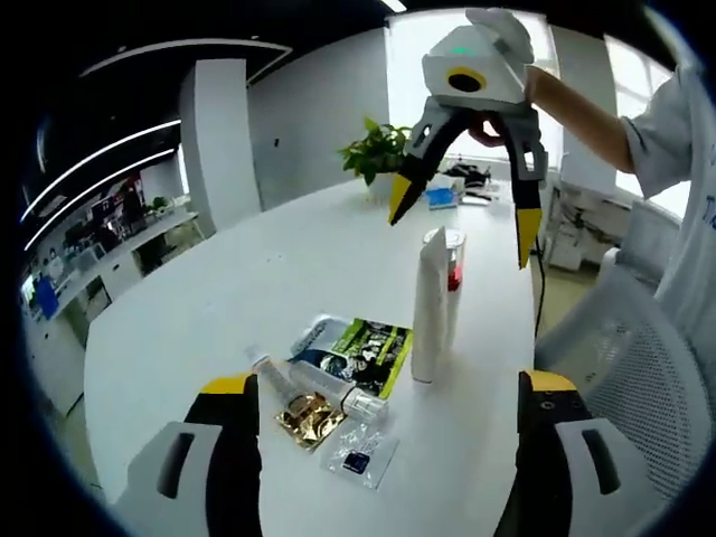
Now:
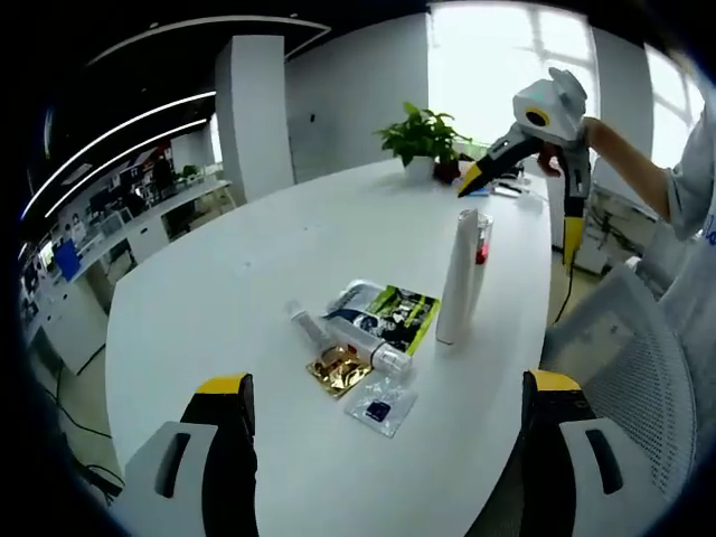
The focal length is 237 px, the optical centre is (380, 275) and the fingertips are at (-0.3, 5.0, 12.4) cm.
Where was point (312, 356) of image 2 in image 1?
[279, 406]
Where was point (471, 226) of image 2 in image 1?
[438, 249]
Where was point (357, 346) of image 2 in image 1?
[325, 393]
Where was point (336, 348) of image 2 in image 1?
[302, 397]
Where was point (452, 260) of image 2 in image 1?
[419, 285]
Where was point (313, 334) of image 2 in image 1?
[276, 383]
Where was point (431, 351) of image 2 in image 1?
[408, 391]
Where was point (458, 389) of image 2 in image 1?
[443, 430]
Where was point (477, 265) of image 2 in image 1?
[450, 292]
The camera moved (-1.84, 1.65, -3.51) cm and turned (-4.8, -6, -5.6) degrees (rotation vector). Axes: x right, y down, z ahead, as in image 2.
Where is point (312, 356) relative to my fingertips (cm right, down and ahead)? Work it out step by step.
Match in image 1: (279, 406)
Lens distortion: too large to triangulate
Estimated depth ≈ 29.4 cm
Right of the camera ≈ -9.1 cm
Down from the camera ≈ 10.8 cm
From the fingertips = (right, down, depth) − fingertips = (-9.1, 10.8, 29.4) − (-0.3, 5.0, 12.4) = (-8.8, 5.8, 17.0) cm
Between the fingers? no
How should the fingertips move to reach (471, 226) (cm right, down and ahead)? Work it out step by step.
Match in image 1: (438, 249)
Lens distortion: too large to triangulate
Estimated depth ≈ 18.9 cm
Right of the camera ≈ 7.7 cm
Down from the camera ≈ -4.2 cm
From the fingertips = (right, down, depth) − fingertips = (7.7, -4.2, 18.9) − (-0.3, 5.0, 12.4) = (8.0, -9.2, 6.5) cm
Between the fingers? no
